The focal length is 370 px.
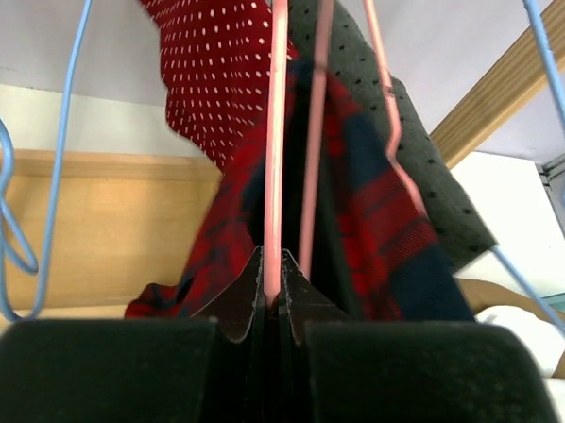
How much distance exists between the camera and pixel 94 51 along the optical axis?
21.37 inches

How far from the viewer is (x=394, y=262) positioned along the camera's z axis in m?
0.153

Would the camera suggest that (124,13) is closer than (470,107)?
No

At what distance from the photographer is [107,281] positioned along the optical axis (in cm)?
49.9

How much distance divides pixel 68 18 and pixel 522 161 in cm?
93.1

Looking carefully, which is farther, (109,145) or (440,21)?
(109,145)

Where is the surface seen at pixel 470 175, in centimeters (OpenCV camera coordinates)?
(40.2, -7.7, 78.3)

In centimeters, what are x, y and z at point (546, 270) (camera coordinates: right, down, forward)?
(52.0, 11.6, 72.0)

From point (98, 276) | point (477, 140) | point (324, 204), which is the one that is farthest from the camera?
point (98, 276)

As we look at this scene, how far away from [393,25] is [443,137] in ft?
0.725

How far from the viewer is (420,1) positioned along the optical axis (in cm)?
49.1

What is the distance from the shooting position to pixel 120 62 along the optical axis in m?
0.564

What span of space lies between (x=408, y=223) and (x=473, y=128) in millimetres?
261

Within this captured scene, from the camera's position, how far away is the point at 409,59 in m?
0.580

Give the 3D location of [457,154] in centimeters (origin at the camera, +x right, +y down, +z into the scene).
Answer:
(18.3, -6.0, 38.4)

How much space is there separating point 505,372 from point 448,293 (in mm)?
121

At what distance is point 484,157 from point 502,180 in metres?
0.064

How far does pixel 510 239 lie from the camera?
2.402ft

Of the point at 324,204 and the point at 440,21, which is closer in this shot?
the point at 324,204

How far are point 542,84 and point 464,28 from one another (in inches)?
11.38

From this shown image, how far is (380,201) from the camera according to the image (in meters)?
0.164

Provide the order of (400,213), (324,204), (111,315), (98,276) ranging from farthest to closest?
(98,276) → (111,315) → (324,204) → (400,213)

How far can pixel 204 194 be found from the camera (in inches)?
23.38
